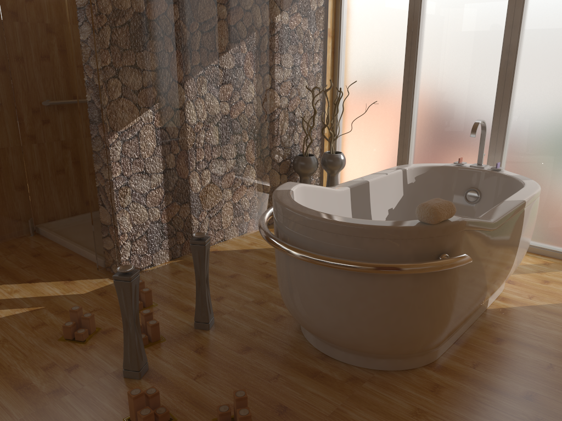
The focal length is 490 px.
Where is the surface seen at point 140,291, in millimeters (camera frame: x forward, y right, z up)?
(2583, -747, -430)

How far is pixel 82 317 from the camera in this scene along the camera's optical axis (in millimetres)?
2291

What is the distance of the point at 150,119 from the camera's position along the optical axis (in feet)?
9.19

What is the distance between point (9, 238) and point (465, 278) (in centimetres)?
279

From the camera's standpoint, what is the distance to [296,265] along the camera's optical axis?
6.41ft

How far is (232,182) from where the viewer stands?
3.40 m

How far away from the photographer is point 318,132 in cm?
404

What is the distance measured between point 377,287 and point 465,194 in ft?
5.31

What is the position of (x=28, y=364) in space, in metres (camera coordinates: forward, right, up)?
(2.08, -1.08, -0.66)

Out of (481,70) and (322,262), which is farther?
(481,70)

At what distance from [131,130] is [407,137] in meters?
2.07

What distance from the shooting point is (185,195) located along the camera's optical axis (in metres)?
3.11

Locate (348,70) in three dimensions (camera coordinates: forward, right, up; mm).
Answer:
(3992, 551, 1150)

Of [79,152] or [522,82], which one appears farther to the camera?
[79,152]

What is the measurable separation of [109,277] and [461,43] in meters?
2.79

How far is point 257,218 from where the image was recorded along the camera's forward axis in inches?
145

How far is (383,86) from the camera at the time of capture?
3817mm

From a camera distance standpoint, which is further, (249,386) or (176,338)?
(176,338)

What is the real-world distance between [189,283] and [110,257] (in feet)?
1.60

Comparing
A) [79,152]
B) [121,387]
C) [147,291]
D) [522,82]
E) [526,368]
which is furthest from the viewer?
[79,152]

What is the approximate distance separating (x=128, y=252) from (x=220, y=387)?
4.02 feet

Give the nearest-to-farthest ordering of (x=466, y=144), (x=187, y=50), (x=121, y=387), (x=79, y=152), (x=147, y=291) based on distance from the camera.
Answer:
(x=121, y=387)
(x=147, y=291)
(x=187, y=50)
(x=466, y=144)
(x=79, y=152)

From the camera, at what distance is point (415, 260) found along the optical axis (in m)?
1.76
